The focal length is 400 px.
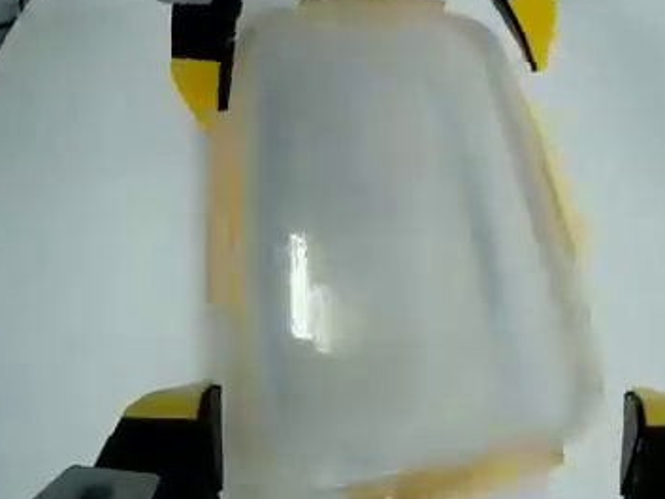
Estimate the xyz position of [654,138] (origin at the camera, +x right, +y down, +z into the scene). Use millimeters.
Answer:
(236, -81, 217)

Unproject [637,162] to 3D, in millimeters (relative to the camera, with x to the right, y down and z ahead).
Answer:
(204, -57, 208)

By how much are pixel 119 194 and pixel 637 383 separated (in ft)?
0.966

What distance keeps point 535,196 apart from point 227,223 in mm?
160

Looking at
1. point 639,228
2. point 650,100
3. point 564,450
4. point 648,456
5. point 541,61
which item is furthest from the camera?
point 650,100

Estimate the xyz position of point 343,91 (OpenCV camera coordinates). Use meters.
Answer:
(0.004, -0.086, 0.206)

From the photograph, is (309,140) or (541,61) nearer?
(541,61)

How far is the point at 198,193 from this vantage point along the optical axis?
18.8 cm

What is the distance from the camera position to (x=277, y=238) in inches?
6.99

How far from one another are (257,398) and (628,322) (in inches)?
7.67

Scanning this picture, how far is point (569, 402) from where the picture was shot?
16.1 centimetres

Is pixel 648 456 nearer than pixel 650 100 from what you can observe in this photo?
Yes

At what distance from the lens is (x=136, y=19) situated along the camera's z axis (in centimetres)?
22.8

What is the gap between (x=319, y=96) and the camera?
0.668 ft

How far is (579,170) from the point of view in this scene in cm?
20.3

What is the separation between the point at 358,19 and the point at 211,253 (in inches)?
6.76

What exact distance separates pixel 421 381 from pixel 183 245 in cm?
12.3

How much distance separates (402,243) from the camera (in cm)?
17.9

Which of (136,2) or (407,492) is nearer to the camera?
(407,492)

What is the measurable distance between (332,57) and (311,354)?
163 millimetres

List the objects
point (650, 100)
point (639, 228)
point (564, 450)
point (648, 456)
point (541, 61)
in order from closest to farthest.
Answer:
point (648, 456)
point (541, 61)
point (564, 450)
point (639, 228)
point (650, 100)

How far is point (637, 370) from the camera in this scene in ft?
0.544

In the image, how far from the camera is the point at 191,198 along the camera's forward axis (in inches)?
7.35
